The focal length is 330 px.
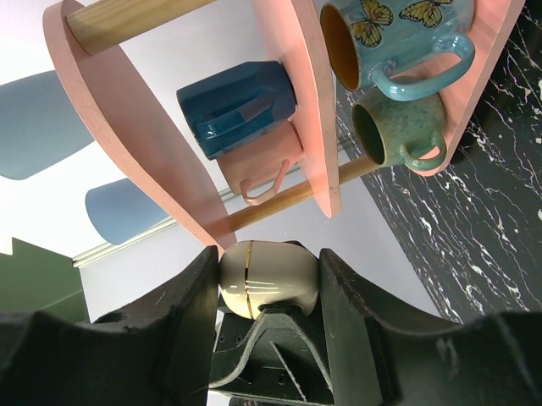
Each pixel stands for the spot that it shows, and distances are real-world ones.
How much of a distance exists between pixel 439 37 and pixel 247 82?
179 millimetres

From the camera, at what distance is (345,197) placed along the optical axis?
1.009 meters

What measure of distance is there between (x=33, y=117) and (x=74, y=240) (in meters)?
0.832

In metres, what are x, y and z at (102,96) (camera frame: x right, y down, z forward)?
(-0.127, -0.082, 0.243)

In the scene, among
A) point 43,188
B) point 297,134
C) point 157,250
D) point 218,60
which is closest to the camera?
point 297,134

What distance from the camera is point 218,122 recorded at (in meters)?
0.297

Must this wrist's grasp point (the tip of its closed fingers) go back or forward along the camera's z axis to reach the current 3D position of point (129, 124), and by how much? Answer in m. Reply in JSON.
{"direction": "forward", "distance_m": 0.129}

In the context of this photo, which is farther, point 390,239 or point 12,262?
point 12,262

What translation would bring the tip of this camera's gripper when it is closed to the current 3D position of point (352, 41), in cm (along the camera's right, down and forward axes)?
(6.8, -16.0, 13.0)

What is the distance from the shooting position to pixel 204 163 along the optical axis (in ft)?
2.964

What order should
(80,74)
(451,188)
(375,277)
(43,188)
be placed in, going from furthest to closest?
(375,277) > (43,188) > (451,188) > (80,74)

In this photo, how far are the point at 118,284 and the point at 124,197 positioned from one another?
0.689 metres

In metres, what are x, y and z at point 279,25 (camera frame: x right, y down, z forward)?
(0.005, -0.155, 0.282)

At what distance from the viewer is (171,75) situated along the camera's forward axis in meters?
0.618

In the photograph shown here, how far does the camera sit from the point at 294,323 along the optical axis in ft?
0.467

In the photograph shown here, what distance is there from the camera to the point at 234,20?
0.568 m

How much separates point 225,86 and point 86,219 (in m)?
0.764

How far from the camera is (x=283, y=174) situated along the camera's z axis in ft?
1.426

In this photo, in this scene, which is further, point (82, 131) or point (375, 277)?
point (375, 277)

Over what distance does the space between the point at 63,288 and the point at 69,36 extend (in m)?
2.016

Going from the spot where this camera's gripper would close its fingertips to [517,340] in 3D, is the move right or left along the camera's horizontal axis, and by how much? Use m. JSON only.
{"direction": "right", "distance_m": 0.025}

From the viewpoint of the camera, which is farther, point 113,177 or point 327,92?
point 113,177

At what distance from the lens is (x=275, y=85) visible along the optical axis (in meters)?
0.332

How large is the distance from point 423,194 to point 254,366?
0.526 meters

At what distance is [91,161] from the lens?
725 millimetres

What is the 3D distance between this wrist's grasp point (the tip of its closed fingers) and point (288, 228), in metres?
0.864

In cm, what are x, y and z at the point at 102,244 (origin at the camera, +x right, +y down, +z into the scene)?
(-54.5, 11.8, 104.2)
